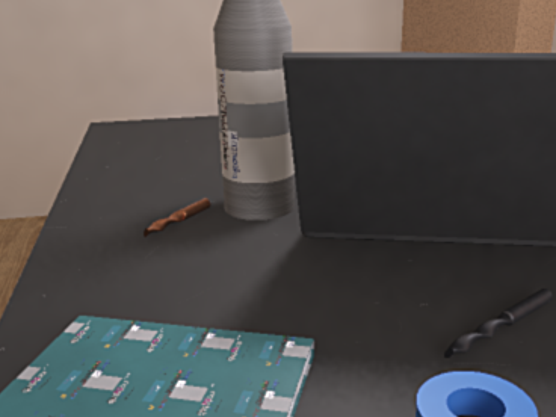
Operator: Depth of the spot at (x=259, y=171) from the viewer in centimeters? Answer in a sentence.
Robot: The spot at (x=259, y=171) has a depth from the camera of 65.4 cm.
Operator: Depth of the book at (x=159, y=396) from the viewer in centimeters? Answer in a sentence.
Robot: The book at (x=159, y=396) has a depth from the camera of 37.6 cm.
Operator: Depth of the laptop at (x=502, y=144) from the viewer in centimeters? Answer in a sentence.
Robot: The laptop at (x=502, y=144) has a depth from the camera of 51.0 cm.
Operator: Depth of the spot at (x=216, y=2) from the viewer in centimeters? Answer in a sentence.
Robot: The spot at (x=216, y=2) has a depth from the camera of 284.3 cm.
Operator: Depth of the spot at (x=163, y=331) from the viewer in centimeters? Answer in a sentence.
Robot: The spot at (x=163, y=331) has a depth from the camera of 44.4 cm.
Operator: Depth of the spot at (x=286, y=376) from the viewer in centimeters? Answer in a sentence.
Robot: The spot at (x=286, y=376) has a depth from the camera of 39.0 cm.
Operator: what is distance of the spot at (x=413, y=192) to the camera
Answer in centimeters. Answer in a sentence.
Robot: Relative to the camera, the spot at (x=413, y=192) sits at a depth of 56.3 cm.
